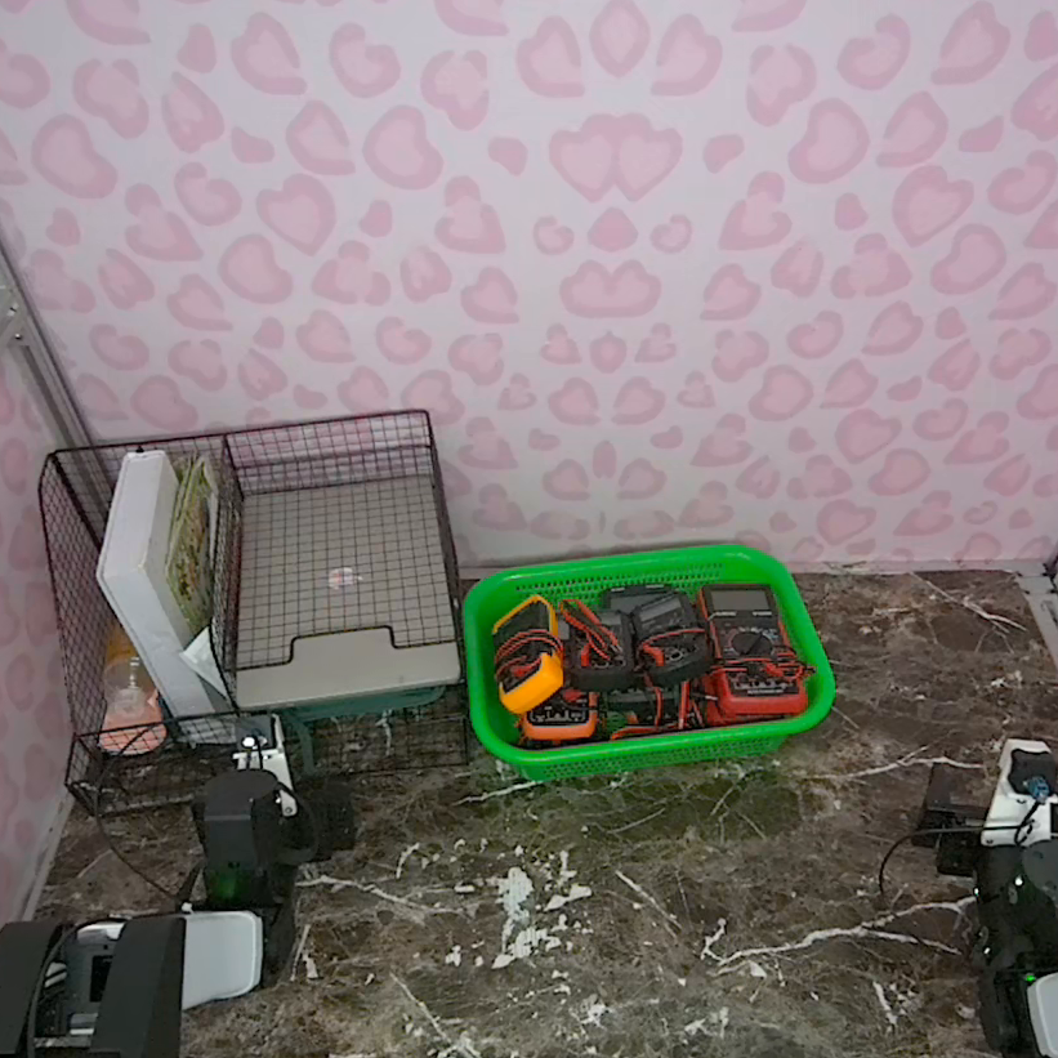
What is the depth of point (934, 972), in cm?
90.0
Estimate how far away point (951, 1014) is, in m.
0.88
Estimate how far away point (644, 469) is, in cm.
115.5
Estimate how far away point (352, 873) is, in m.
0.97
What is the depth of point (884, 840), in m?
0.99
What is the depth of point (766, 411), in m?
1.10
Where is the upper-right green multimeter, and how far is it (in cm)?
(652, 635), 100.3 cm
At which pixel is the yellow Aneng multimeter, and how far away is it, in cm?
(529, 647), 97.4 cm
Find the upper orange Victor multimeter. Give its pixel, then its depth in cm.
(568, 718), 99.0 cm
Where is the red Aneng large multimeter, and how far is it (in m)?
(749, 668), 0.994 m
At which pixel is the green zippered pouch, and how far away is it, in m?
(356, 610), 0.916 m
